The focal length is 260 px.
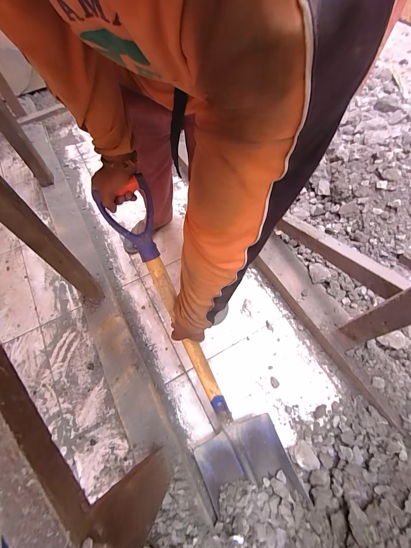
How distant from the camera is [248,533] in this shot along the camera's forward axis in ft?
2.14

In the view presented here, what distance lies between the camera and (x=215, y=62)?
15.5cm

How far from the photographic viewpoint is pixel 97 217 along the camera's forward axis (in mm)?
1184

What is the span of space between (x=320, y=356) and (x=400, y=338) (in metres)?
0.24

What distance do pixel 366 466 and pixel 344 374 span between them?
0.791ft

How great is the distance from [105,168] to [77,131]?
1335 millimetres

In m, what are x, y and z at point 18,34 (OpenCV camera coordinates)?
(-0.208, -0.265, 0.270)

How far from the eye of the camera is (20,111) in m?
1.37

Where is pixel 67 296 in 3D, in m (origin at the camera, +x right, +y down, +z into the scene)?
(-0.546, 0.087, 1.004)

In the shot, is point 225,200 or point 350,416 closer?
point 225,200

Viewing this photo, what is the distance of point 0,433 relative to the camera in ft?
0.52

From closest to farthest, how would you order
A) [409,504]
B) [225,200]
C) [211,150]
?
[211,150], [225,200], [409,504]

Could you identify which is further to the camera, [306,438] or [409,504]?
[306,438]

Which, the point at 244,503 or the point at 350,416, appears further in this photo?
the point at 350,416

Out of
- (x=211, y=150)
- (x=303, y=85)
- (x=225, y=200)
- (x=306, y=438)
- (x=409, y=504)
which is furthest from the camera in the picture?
(x=306, y=438)

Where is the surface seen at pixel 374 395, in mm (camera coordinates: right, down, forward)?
(486, 348, 771)

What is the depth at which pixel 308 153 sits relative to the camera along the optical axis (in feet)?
0.69

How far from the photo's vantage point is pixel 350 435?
77.7cm

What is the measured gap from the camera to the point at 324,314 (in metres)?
0.87

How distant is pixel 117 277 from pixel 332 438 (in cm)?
90.4

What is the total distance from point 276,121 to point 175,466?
2.604 ft

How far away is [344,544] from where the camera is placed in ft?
2.06

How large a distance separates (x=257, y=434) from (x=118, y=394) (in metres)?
0.42
